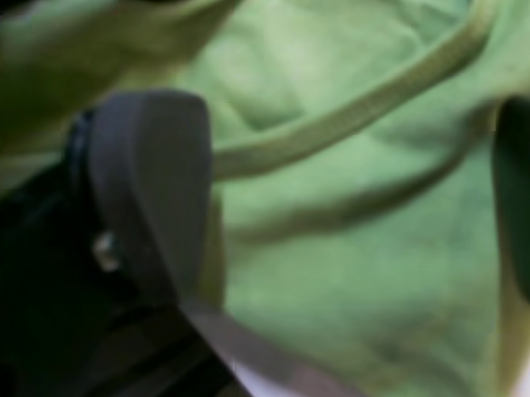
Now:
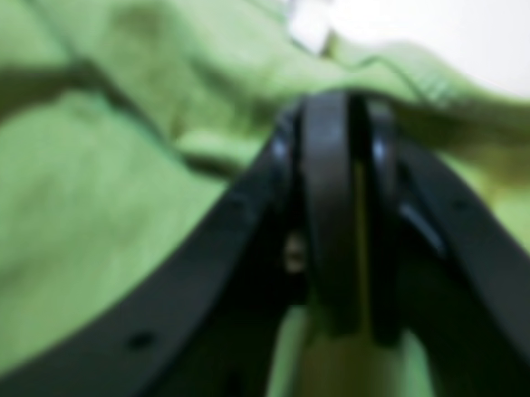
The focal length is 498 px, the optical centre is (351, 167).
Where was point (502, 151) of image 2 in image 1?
out of view
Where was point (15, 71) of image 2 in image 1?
out of view
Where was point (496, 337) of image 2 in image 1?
on the gripper
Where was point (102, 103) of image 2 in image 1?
out of view
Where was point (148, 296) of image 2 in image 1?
on the gripper
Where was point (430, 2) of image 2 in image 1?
out of view
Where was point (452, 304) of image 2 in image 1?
on the gripper
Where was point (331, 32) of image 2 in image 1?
out of view
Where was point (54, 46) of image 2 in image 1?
out of view
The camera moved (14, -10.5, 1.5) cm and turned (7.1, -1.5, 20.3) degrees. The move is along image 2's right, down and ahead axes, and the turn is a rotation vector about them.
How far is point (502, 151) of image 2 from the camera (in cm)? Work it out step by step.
In image 1: out of view, so can't triangulate
Estimated depth ≈ 12.3 cm
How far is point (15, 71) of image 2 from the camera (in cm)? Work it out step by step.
In image 1: out of view, so can't triangulate
Estimated depth ≈ 14.2 cm
